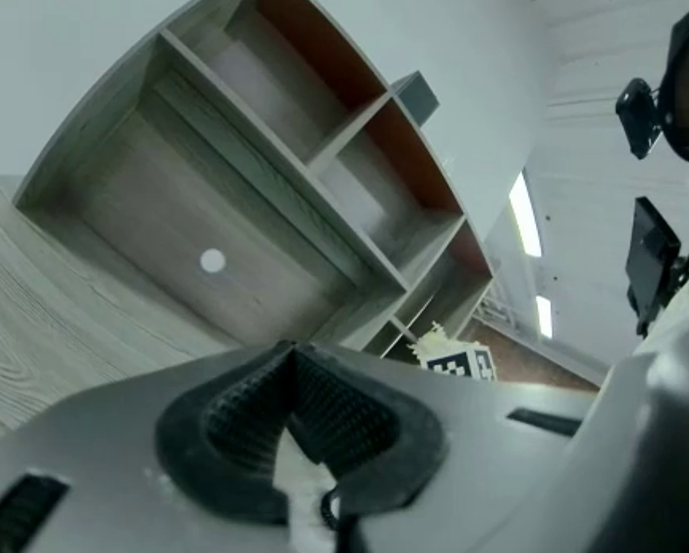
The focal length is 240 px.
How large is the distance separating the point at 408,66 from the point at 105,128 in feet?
2.251

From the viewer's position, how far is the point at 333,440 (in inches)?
3.64

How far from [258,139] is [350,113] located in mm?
205

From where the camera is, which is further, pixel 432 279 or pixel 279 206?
pixel 432 279

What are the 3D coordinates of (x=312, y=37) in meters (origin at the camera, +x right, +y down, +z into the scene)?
(-0.036, -0.407, 0.287)

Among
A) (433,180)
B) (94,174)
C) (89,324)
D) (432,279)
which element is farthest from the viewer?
(432,279)

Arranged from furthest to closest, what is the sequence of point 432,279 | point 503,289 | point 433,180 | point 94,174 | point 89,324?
1. point 503,289
2. point 432,279
3. point 433,180
4. point 94,174
5. point 89,324

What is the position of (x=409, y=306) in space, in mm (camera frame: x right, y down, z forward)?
(189, 89, 715)

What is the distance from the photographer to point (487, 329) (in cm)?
552.2

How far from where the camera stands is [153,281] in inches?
14.98

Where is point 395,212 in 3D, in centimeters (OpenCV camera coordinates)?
(12.7, -15.1, 57.6)

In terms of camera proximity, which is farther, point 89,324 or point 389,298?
point 389,298

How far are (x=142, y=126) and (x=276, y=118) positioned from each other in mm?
250

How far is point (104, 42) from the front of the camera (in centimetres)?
16.5

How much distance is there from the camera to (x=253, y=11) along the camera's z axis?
262mm

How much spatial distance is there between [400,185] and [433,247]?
17.1cm

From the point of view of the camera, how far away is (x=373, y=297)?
21.44 inches

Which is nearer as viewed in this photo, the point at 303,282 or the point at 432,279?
the point at 303,282

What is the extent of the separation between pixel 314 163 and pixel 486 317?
6.246m

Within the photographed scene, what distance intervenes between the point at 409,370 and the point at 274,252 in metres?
0.428

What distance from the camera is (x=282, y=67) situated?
0.335 meters

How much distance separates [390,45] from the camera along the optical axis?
16.91 inches

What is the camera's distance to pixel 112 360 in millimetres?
196
